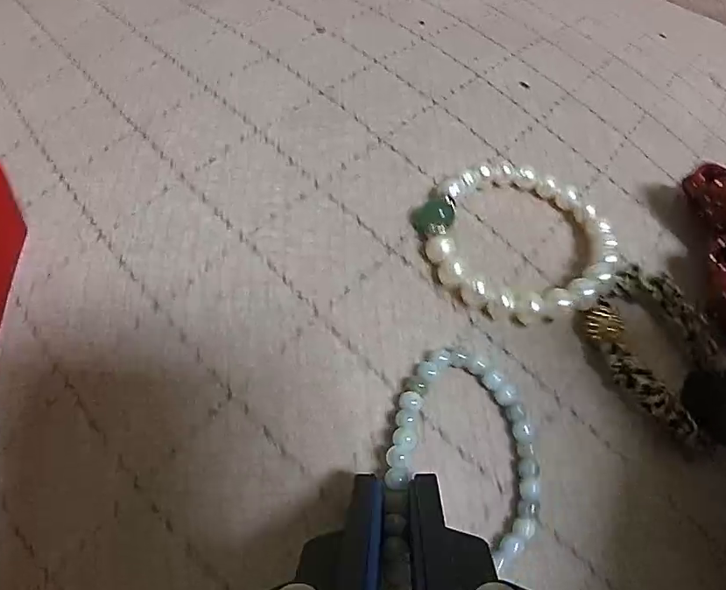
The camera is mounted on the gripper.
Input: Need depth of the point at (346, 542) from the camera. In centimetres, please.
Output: 9.0 cm.
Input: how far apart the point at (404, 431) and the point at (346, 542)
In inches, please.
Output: I get 1.8 in.
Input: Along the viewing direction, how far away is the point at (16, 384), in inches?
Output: The depth is 4.9 in.
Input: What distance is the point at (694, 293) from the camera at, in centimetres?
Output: I'd estimate 17.3 cm.
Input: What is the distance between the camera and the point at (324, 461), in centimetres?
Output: About 12.6 cm from the camera.
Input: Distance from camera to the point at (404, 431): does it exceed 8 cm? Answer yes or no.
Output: Yes
